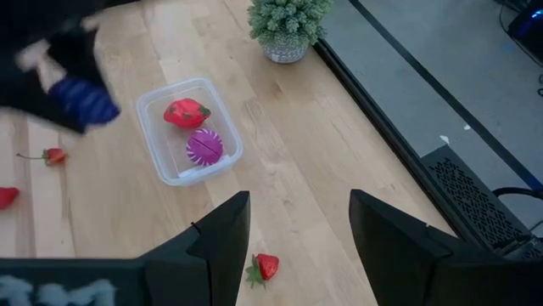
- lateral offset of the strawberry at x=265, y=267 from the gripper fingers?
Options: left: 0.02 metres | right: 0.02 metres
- left: 0.02 metres
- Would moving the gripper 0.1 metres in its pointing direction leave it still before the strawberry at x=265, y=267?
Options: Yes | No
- Yes
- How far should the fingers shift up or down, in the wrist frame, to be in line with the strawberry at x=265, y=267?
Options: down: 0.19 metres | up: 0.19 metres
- down: 0.19 metres
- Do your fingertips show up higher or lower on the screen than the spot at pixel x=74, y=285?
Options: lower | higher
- higher
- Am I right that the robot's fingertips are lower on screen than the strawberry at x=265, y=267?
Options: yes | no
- no
